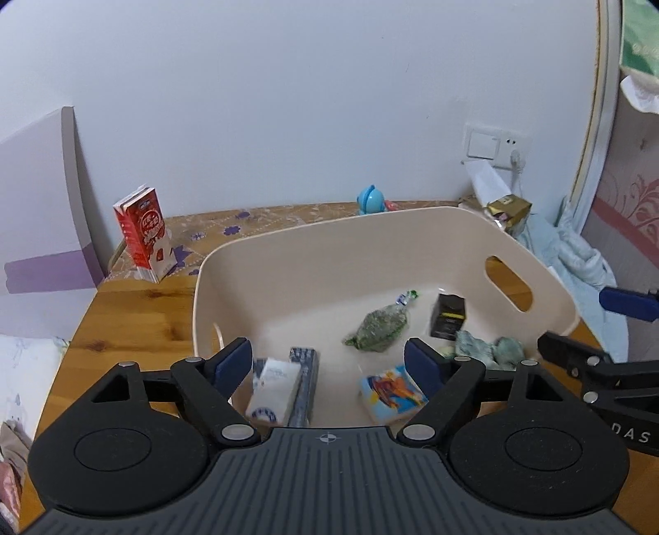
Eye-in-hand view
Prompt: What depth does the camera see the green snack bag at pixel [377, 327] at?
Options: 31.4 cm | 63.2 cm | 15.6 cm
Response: 31.4 cm

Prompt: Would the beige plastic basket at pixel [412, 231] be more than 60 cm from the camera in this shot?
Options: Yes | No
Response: No

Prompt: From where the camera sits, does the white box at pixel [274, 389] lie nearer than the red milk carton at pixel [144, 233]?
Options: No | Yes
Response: Yes

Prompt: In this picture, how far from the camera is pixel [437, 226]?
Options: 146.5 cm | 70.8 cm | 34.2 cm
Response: 34.2 cm

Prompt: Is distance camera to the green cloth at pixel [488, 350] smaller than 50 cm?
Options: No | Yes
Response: Yes

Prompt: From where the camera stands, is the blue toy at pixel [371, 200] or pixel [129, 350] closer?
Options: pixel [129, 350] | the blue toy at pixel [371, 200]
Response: pixel [129, 350]

